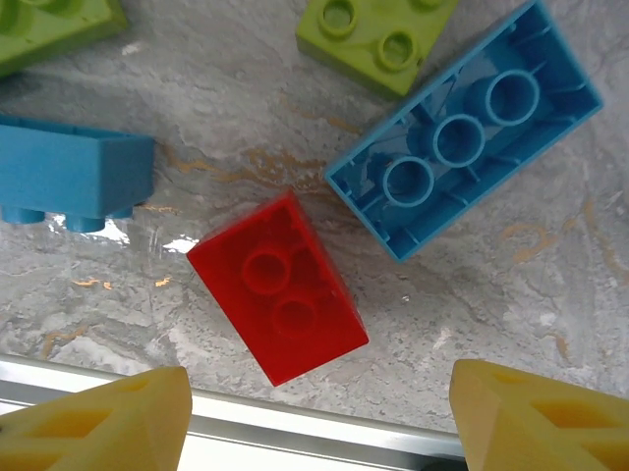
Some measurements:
If the light-blue lego near 518,92 and the green brick near 378,41 traded places, would the green brick near 378,41 then be on the left or right of the light-blue lego near 518,92 in the photo? right
A box must be placed so both the red lego near 267,269 and the green brick near 378,41 are to its right in the image. Which one should it sit just beside, the red lego near 267,269 or the green brick near 378,41? the red lego
Where would you grab the light-blue lego near 518,92, its right or left side, to pull it in toward the middle of the image? left
